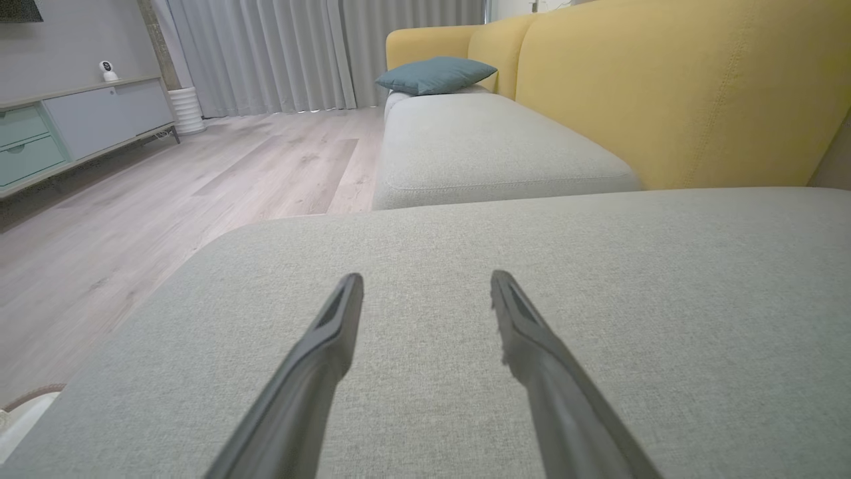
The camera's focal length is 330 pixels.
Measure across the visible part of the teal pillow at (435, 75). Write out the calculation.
Actual span ≈ 65.3 cm
Edge pixels: (376, 80), (497, 71)
Apparent span = sqrt((497 - 376)^2 + (80 - 71)^2) = 121 px
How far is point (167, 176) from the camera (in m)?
1.857
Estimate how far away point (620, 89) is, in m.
0.762
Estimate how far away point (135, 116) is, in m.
2.112
